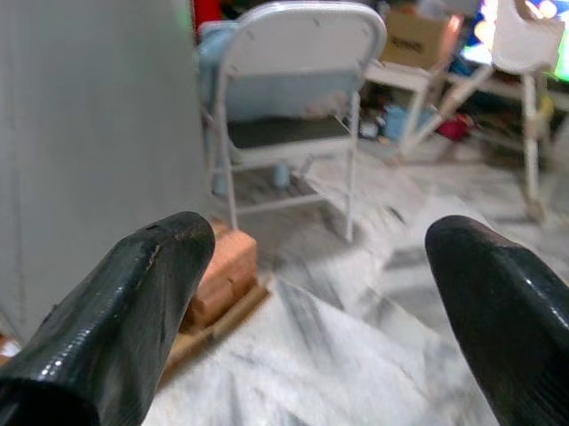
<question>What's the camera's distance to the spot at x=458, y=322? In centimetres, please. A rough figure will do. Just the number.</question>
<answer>8</answer>
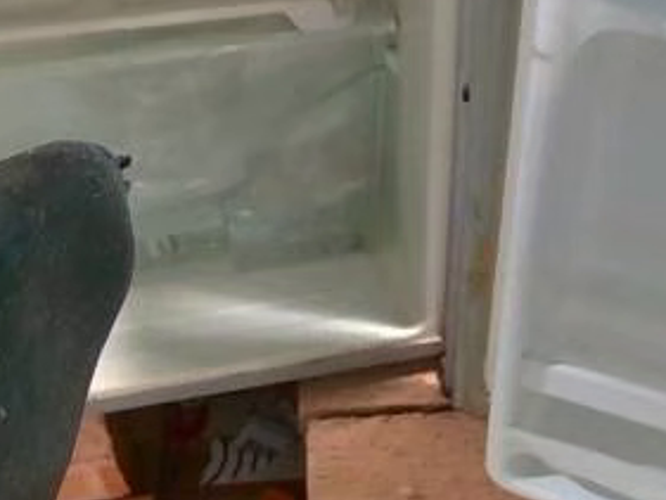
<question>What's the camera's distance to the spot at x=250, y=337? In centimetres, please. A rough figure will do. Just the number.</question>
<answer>75</answer>
